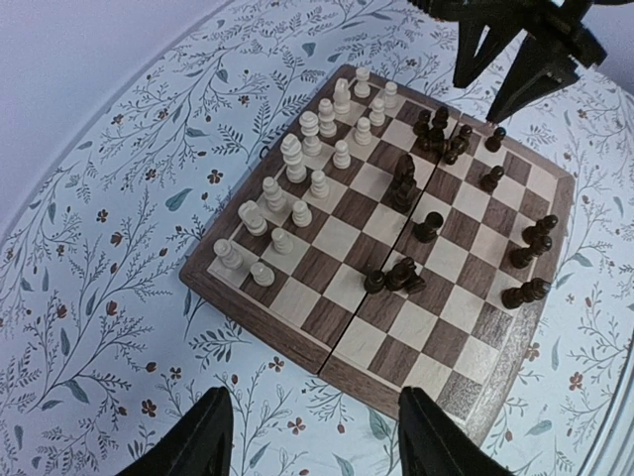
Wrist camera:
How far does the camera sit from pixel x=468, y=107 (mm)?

347 mm

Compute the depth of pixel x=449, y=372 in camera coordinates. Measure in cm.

22.8 cm

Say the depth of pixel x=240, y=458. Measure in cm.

23.5 cm

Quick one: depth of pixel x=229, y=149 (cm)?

34.5 cm

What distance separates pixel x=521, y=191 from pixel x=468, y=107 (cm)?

12.9 cm

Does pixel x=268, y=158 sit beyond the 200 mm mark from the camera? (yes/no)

Yes

